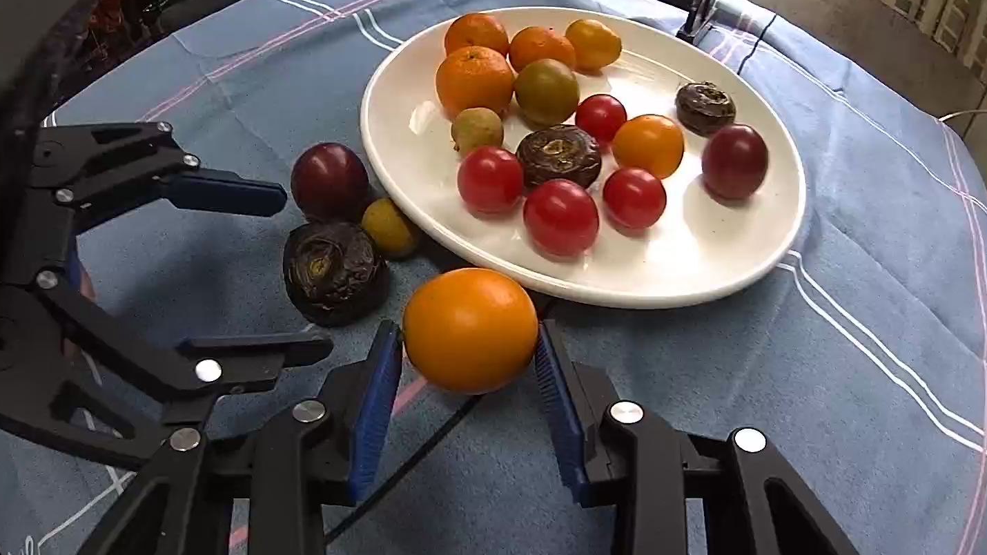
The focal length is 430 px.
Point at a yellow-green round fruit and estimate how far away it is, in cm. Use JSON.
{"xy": [395, 235], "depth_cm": 18.1}
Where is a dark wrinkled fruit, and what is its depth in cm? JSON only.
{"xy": [334, 270], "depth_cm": 15.6}
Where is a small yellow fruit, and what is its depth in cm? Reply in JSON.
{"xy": [598, 45], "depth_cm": 26.8}
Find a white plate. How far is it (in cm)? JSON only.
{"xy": [706, 248], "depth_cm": 18.3}
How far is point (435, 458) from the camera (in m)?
0.135
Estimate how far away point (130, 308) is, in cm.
16.5
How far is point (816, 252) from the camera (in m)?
0.190
